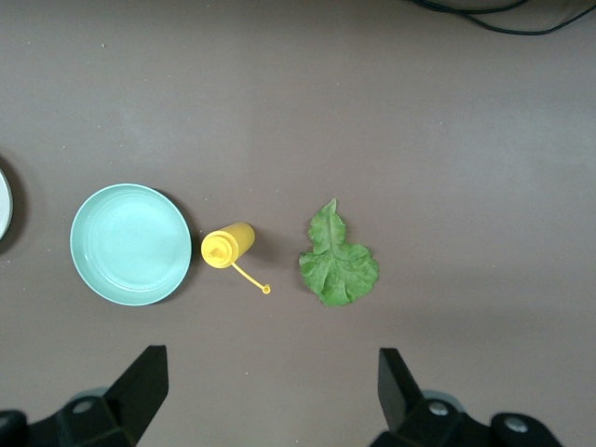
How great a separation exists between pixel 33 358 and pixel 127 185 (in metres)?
0.361

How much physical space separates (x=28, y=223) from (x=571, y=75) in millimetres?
903

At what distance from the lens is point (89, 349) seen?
2.043ft

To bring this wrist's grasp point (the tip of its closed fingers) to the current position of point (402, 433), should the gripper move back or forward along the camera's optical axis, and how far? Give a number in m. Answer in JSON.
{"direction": "back", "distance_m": 0.073}

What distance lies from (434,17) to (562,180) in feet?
1.062

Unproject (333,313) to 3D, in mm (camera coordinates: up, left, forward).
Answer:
(-147, -56, 600)

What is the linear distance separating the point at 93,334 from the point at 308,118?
51.8cm

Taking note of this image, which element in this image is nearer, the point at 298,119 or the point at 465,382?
the point at 298,119

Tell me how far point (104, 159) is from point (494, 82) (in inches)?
24.79

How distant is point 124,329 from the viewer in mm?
616

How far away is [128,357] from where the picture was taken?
2.040 feet

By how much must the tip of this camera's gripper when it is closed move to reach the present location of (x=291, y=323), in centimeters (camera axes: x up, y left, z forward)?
(-10.6, 0.5, 44.1)

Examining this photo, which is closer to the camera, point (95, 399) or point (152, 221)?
point (95, 399)

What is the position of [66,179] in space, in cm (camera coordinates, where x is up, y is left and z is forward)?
(7.6, 38.7, 59.1)

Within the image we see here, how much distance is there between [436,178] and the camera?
569mm

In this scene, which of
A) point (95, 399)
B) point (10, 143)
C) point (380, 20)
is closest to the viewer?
point (95, 399)

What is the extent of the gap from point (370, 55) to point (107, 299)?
58.7 cm

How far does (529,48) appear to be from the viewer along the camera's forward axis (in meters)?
0.543

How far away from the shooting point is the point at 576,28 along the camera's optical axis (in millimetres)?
538

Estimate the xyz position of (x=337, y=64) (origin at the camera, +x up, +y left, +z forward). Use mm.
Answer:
(248, -58, 556)

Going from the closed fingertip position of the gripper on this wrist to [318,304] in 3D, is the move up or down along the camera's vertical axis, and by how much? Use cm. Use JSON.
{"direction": "down", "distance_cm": 7.2}

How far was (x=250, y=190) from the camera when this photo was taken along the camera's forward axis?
582 millimetres

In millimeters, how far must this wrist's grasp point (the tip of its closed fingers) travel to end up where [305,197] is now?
430

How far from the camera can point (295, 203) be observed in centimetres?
58.2

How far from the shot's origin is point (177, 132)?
0.576m

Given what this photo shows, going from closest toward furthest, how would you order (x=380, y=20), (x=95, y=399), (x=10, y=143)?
(x=95, y=399) < (x=380, y=20) < (x=10, y=143)

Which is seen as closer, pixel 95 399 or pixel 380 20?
pixel 95 399
